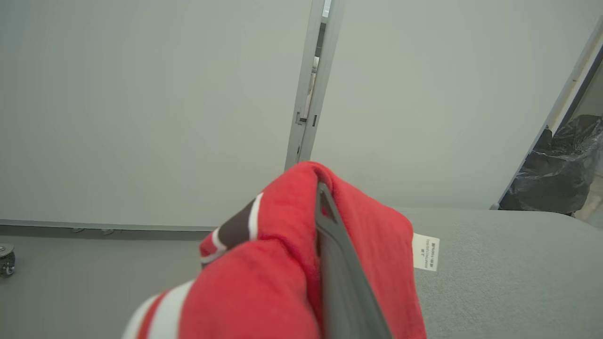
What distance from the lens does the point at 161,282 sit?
636 mm

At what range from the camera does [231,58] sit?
22.67 inches

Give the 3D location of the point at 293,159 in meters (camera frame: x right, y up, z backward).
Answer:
(-0.027, 0.029, -0.730)

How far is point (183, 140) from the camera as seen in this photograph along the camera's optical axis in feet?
2.077

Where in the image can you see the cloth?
(282, 263)

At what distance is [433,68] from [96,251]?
1171 mm

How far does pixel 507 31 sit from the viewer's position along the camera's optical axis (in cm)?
68.5

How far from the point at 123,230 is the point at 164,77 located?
0.557 m

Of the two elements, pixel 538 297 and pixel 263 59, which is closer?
pixel 538 297

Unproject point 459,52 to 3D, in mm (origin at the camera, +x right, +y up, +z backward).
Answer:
(478, 356, -686)

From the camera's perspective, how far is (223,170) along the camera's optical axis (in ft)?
2.279

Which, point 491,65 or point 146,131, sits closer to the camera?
point 146,131

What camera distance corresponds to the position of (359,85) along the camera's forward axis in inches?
26.49

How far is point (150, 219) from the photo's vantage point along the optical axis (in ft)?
2.334

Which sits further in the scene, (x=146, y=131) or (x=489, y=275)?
(x=146, y=131)

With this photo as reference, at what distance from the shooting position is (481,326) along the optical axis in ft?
0.944

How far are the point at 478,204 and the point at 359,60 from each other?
0.842 m

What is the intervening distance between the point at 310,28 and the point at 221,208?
1.931 feet
